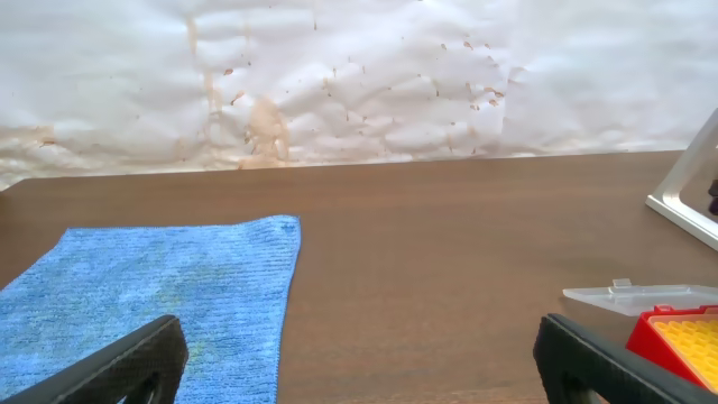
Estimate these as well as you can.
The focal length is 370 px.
[request] Please find the distance between the box at (679, 336) and the gripper's fingertips.
[reply] 25.9cm
